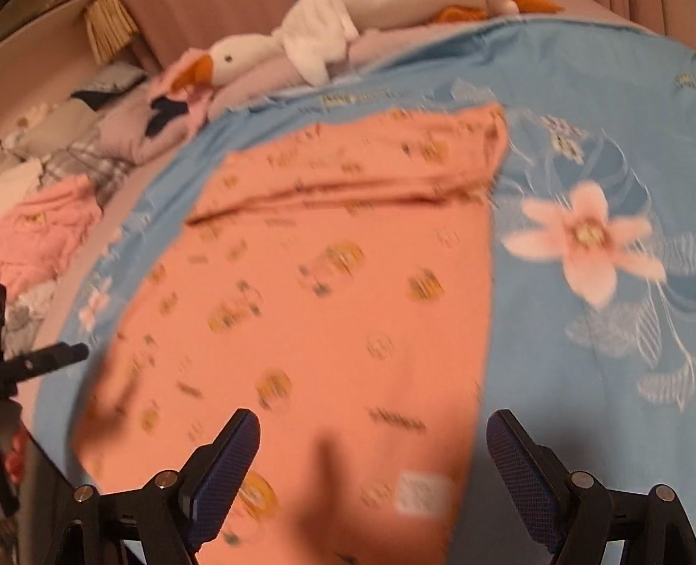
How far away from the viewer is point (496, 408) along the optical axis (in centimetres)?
13.2

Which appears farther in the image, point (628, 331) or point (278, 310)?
point (278, 310)

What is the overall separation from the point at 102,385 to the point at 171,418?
142mm

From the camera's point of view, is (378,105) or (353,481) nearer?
(353,481)

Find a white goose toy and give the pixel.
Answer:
[322,31]

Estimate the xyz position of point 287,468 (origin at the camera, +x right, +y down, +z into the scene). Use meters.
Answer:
(-0.034, 0.095, 0.147)

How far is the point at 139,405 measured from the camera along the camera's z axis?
0.700 feet

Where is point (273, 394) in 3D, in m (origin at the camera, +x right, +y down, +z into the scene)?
(-0.044, 0.064, 0.178)

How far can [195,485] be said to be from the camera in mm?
64

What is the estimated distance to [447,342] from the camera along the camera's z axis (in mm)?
162

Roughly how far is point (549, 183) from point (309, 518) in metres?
0.273

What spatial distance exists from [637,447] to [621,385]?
0.107 feet

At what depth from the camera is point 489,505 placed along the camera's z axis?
0.105m

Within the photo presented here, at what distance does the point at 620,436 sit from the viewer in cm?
9.7

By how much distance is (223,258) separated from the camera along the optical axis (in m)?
0.290

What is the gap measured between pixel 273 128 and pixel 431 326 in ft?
1.388

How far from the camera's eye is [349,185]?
0.282m

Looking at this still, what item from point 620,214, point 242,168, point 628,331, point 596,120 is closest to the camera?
point 628,331
